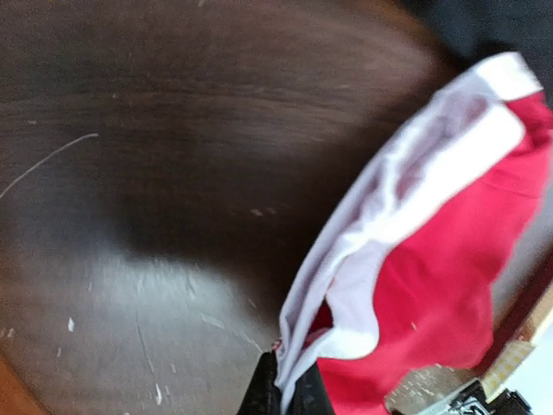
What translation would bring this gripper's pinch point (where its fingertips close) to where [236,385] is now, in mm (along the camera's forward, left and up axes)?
(46, 27, -41)

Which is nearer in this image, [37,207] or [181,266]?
[37,207]

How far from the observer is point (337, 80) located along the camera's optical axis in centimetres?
8.8

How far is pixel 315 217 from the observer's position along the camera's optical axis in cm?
10.9

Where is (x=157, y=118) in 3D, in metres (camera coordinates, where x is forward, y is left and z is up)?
(0.074, 0.036, 0.028)

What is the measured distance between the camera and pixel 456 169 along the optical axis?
0.105 m

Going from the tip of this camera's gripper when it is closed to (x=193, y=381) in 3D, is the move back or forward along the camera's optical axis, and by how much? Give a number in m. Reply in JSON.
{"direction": "forward", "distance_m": 0.033}

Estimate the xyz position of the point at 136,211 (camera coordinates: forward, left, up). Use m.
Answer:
(0.083, 0.046, 0.001)

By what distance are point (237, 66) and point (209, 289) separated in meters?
0.079

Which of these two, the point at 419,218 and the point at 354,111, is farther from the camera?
the point at 419,218

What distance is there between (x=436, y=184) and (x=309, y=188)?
5.2cm

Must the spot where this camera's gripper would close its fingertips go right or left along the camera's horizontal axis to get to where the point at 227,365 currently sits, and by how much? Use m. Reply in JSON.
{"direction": "left", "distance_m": 0.029}

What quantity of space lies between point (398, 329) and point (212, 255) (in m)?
0.098

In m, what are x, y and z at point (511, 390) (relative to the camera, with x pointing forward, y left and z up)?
(0.380, -0.449, -0.345)

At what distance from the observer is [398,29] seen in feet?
0.283

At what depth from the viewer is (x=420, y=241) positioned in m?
0.128

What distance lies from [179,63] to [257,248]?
0.068 m

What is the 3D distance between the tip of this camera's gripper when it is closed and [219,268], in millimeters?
42

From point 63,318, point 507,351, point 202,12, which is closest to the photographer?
point 202,12

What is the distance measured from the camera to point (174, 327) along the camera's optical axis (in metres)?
0.108

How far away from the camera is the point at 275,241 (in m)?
0.107

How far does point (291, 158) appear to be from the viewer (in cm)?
9.5

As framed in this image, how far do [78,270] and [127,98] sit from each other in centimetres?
6.1

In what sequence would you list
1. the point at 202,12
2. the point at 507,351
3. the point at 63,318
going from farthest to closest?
the point at 507,351 > the point at 63,318 > the point at 202,12

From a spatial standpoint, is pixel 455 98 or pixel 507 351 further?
pixel 507 351

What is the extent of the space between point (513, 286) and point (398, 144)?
282 mm

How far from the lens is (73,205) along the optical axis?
0.244 ft
